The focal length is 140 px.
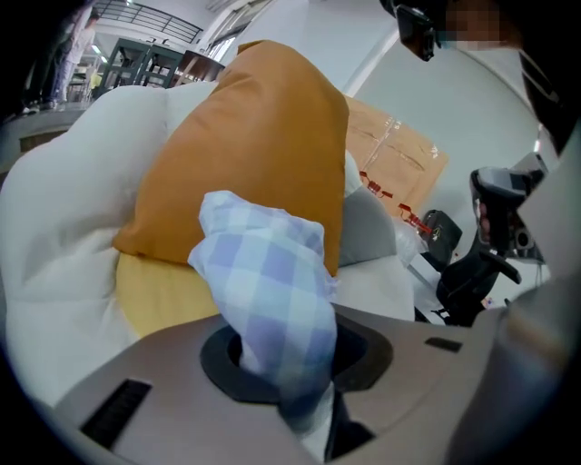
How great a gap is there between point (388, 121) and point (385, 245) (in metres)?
0.82

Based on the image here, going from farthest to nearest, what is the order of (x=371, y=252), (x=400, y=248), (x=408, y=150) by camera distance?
(x=408, y=150) → (x=400, y=248) → (x=371, y=252)

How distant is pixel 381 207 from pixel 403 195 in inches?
17.54

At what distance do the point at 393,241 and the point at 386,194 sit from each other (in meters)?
0.34

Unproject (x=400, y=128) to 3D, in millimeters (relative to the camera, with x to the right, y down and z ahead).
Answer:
(651, -654, 575)

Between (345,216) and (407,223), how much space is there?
15.39 inches

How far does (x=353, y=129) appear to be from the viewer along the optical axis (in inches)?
27.50

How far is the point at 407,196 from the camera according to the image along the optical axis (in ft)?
2.15

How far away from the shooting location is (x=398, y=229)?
525mm

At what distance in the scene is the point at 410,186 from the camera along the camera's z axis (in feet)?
2.09

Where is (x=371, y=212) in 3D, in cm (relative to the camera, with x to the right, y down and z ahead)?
(24.7, -7.7, 39.5)

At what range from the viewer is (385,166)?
0.68 meters

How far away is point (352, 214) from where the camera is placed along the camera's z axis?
1.296 ft

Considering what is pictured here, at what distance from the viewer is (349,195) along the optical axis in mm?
419

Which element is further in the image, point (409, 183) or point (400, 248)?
point (409, 183)

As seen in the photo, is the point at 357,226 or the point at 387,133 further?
the point at 387,133

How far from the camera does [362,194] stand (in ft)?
1.38

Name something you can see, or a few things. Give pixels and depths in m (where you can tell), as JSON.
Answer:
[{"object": "cardboard box", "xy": [399, 164], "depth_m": 0.638}, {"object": "orange cushion", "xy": [255, 155]}, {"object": "blue-and-white checked cloth", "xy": [268, 291]}, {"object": "white sofa seat", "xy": [54, 273]}]
